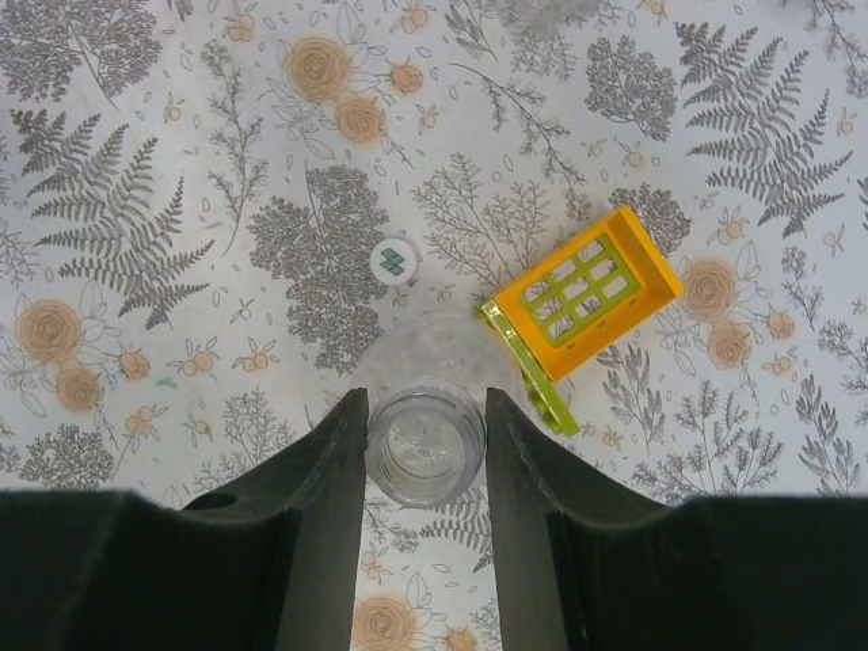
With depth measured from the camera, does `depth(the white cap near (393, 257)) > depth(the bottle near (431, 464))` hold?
yes

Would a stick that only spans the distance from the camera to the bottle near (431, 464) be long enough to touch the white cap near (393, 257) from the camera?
no

